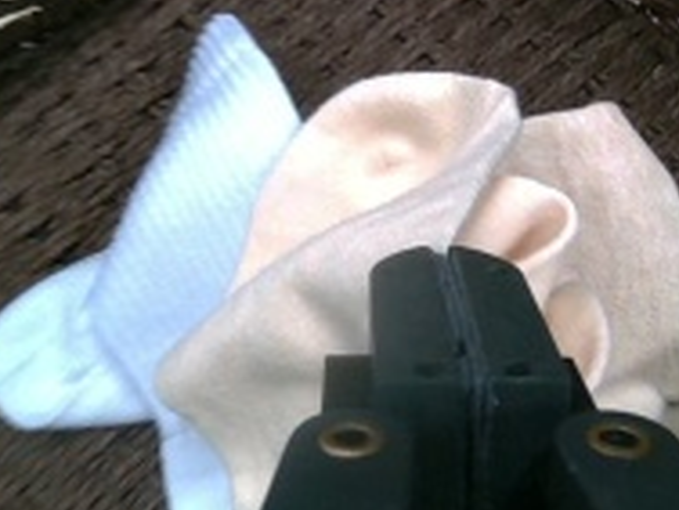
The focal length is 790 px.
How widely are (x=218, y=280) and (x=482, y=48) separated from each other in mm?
121

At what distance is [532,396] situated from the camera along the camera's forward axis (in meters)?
0.080

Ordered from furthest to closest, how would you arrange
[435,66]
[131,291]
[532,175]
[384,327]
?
[435,66]
[532,175]
[131,291]
[384,327]

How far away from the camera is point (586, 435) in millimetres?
73

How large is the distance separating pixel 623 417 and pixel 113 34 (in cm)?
20.9

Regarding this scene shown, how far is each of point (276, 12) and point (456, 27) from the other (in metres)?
0.059

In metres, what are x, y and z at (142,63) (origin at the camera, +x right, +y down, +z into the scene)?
(-0.060, -0.058, 0.240)

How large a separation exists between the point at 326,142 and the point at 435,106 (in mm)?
28

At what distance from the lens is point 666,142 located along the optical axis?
0.248m

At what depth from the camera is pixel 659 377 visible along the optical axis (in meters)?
0.200

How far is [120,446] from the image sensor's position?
8.12 inches

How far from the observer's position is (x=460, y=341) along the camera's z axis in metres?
0.090

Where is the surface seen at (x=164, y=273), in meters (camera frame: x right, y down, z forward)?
(-0.042, 0.004, 0.193)

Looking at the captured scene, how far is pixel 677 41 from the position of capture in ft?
0.834

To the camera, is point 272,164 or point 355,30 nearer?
point 272,164

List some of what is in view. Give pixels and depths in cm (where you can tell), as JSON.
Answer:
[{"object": "white cloth", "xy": [160, 211], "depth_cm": 19.5}, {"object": "beige cloth", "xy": [395, 175]}]

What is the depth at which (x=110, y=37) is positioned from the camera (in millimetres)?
242

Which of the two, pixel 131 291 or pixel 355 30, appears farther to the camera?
pixel 355 30
